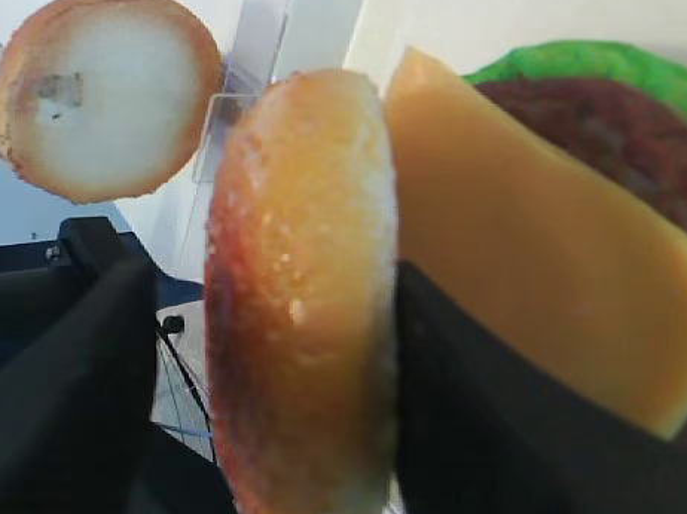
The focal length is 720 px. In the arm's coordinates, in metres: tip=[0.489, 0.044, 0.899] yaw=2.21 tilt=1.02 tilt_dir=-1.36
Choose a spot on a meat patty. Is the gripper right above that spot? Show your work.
Meat patty: at (610, 124)
Spot straight below the gripper: (263, 308)
Error right in the picture ≈ 0.022 m
Error up in the picture ≈ 0.032 m
Picture right, in the arm's axes = (cos(yaw), sin(yaw)) = (cos(2.21), sin(2.21)) = (-0.597, 0.803)
Picture up, in the arm's axes = (-sin(yaw), cos(yaw)) = (-0.803, -0.597)
Move = error right × picture right + error up × picture up = 0.022 × (-0.597, 0.803) + 0.032 × (-0.803, -0.597) = (-0.039, -0.001) m
Goal = tip + move = (0.489, 0.044) + (-0.039, -0.001) = (0.450, 0.043) m
Distance to move = √((-0.039)² + (-0.001)²) = 0.039 m
Lined up (within 0.02 m)? 0.039 ≥ 0.02, so no
